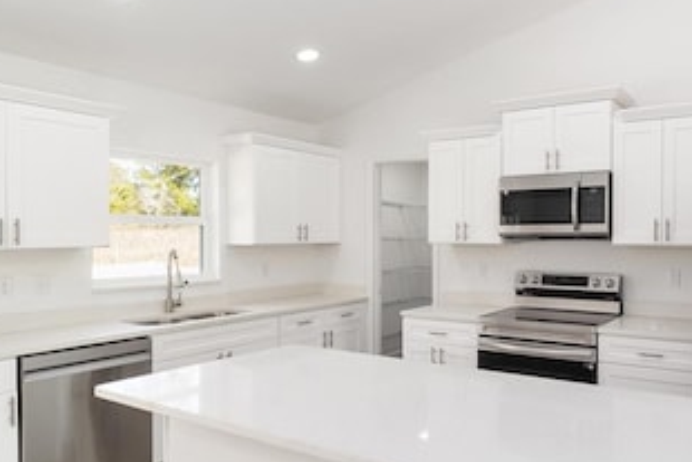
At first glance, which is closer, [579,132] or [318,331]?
[579,132]

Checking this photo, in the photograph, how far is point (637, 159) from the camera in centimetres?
312

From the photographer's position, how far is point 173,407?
75.3 inches

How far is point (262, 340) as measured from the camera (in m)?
4.33

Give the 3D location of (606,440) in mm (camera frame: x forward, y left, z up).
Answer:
(1334, -676, -548)

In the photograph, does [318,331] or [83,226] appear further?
[318,331]

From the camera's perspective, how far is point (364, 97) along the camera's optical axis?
5098mm

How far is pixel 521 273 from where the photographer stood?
159 inches

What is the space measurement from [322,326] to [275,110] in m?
1.92

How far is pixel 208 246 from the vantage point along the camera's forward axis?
15.8ft

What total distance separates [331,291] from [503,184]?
2296mm

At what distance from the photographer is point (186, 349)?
3856 mm

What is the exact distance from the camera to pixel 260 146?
15.5 feet

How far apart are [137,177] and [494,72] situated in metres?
2.74

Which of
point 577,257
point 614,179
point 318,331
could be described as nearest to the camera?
point 614,179

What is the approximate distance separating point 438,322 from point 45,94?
2.61m

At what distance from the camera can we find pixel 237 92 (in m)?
4.70

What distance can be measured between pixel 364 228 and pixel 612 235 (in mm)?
2469

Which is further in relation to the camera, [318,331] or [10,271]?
[318,331]

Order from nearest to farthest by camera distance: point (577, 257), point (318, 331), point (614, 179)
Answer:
point (614, 179) < point (577, 257) < point (318, 331)

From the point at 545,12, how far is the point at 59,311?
378cm

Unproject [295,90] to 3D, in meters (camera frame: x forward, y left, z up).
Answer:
(4.79, 0.34, 1.14)

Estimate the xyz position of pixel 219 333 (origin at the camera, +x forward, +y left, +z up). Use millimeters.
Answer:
(4066, 769, -688)
